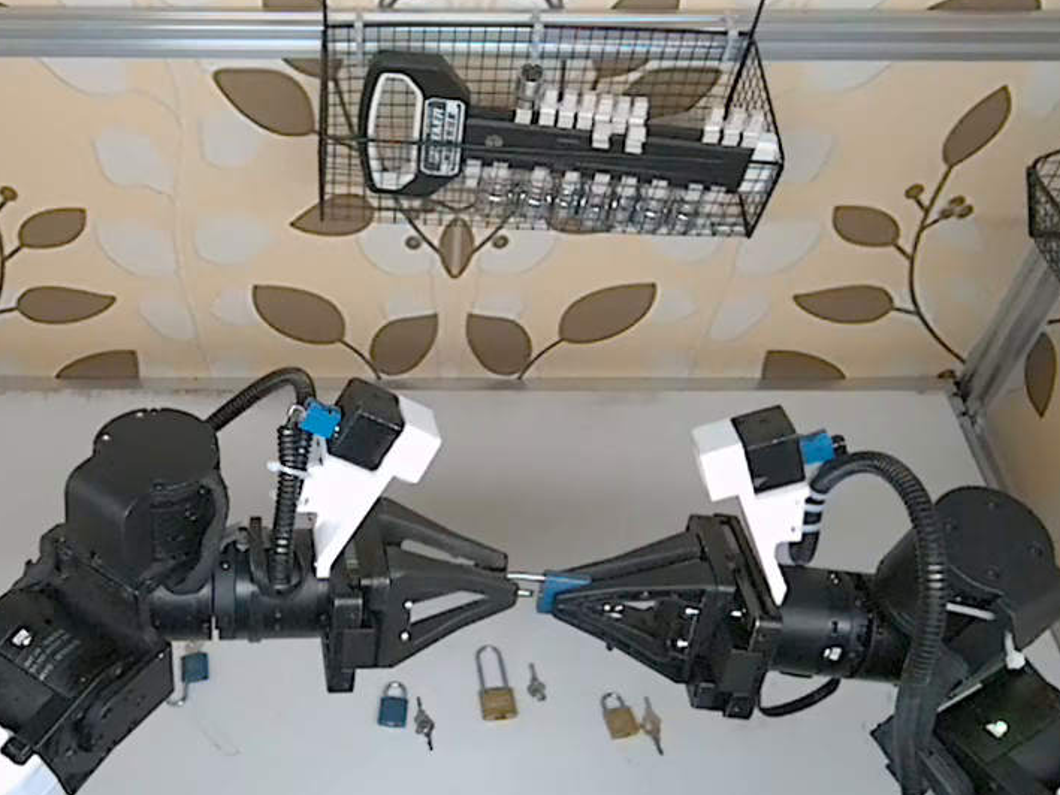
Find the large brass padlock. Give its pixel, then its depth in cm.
(498, 701), 97.2 cm
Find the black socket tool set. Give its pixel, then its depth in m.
(561, 153), 0.847 m
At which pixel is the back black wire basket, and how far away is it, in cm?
(519, 105), 83.2 cm
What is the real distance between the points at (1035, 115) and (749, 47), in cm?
30.7
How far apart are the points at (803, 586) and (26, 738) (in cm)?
38.1
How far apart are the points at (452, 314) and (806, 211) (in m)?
0.37
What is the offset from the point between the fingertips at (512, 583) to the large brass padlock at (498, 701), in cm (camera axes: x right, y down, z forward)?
3.3, 13.5, 39.0
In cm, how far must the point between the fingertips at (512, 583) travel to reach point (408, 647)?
6.6
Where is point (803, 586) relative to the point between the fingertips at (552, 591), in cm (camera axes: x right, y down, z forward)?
12.5, -0.4, -1.9
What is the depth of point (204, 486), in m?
0.49
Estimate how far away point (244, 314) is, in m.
1.20
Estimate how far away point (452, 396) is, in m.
1.25
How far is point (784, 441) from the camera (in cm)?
51.4
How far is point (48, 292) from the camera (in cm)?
117.9
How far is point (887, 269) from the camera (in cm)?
113.5
